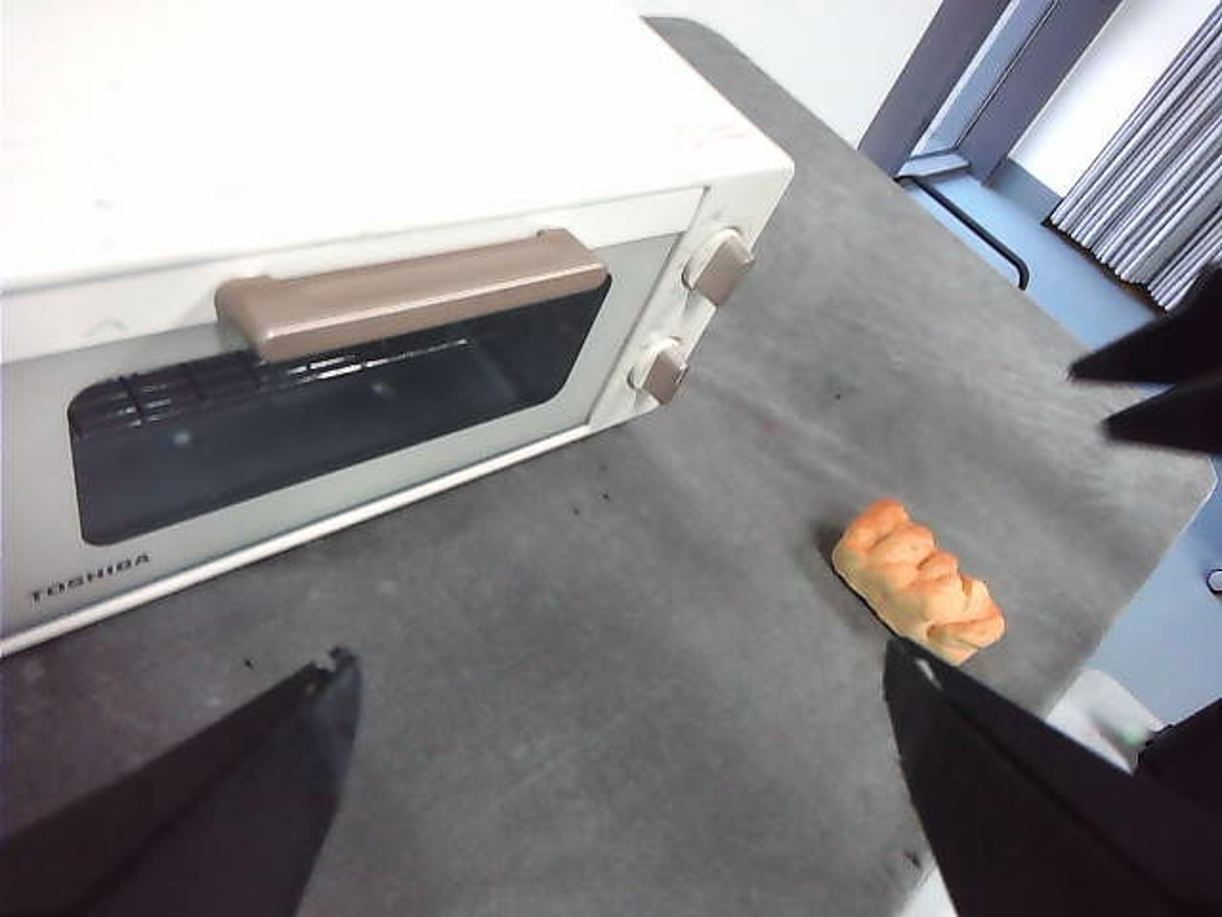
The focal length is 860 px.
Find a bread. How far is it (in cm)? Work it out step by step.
Pixel: (888, 558)
Endpoints: (851, 523), (979, 646)
Span in pixels = sqrt((979 - 851)^2 + (646 - 523)^2) = 178 px
Real span ≈ 10.1 cm
Distance from the camera = focal length * real span / span in pixels = 860 * 10.1 / 178 = 48.8 cm
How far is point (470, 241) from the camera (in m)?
0.305
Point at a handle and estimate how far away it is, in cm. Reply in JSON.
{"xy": [298, 316], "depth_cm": 25.4}
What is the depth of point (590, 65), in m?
0.404
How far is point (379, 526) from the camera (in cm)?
45.0
